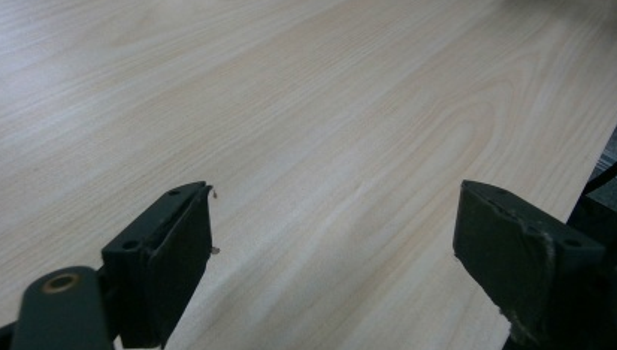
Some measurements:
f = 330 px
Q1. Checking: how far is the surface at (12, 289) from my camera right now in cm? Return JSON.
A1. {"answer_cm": 11.0}

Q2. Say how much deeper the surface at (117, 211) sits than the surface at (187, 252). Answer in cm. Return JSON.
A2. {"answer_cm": 5.9}

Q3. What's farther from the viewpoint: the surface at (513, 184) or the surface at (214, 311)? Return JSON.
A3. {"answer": "surface at (513, 184)"}

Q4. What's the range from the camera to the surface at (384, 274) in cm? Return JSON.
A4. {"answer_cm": 12.9}

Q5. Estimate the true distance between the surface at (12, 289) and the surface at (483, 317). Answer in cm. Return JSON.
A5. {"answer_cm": 16.9}

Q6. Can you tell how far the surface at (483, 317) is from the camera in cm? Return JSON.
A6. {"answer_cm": 12.3}

